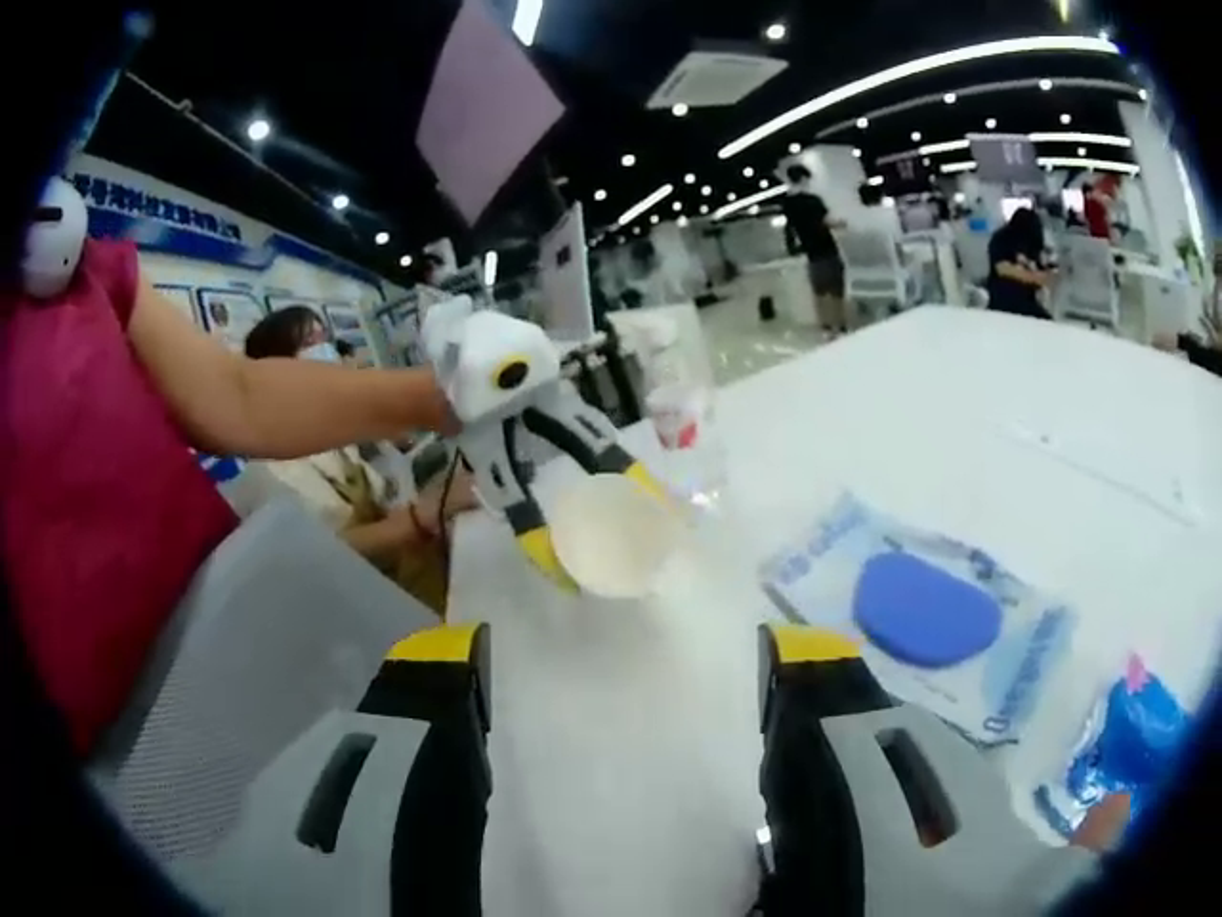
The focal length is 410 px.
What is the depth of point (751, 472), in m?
0.412
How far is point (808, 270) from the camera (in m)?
3.071
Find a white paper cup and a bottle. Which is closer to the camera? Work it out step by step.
White paper cup: pixel (617, 533), depth ≈ 22.9 cm
Bottle: pixel (676, 386), depth ≈ 35.2 cm
Compare the depths: 22.9 < 35.2
Closer to the camera: white paper cup
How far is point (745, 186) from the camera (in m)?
4.107
